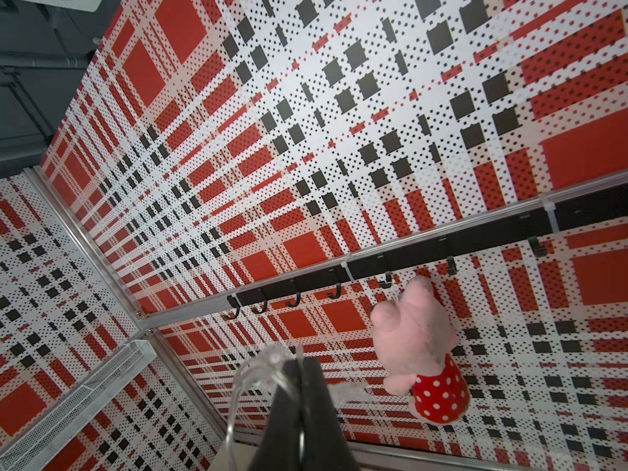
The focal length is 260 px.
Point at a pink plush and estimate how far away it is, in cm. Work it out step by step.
Location: (415, 337)
Endpoints: (403, 292), (436, 423)
Span in the image = √((436 - 403)² + (423 - 292)²) = 135 px
True span ≈ 18.1 cm
Distance from the camera = focal length × true span / span in the image = 260 × 18.1 / 135 = 34.9 cm
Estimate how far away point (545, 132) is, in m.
0.269
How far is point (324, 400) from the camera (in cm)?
7.5
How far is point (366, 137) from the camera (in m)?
0.341
